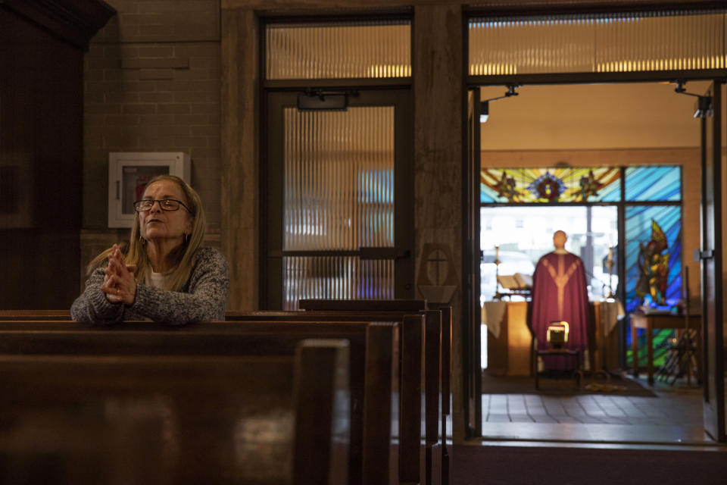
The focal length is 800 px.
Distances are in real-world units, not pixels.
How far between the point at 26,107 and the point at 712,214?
412cm

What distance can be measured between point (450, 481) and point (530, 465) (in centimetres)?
111

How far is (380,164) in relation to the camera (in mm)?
5219

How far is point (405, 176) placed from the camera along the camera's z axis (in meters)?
5.19

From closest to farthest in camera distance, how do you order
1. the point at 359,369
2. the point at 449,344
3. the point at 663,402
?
the point at 359,369, the point at 449,344, the point at 663,402

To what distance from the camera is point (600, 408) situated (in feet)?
21.2

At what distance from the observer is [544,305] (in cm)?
835

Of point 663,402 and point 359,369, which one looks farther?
point 663,402

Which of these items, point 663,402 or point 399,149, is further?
point 663,402

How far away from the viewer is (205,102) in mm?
5250

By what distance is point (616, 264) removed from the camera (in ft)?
33.0

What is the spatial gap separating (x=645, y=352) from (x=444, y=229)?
18.8 feet

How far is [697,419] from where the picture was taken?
5742 mm

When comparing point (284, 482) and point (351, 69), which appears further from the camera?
point (351, 69)

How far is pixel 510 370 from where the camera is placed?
28.6ft

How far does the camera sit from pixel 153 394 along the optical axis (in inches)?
45.8

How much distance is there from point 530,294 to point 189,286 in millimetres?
6929

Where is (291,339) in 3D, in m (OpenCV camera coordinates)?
(-0.12, 0.16, 1.37)

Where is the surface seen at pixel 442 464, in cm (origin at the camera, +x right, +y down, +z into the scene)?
(32, 89, 323)

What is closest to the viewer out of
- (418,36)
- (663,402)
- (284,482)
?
(284,482)

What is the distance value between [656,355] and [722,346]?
17.2 ft

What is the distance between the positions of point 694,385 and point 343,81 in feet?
16.3

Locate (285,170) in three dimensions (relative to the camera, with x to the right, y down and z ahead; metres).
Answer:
(-0.51, -0.47, 5.29)
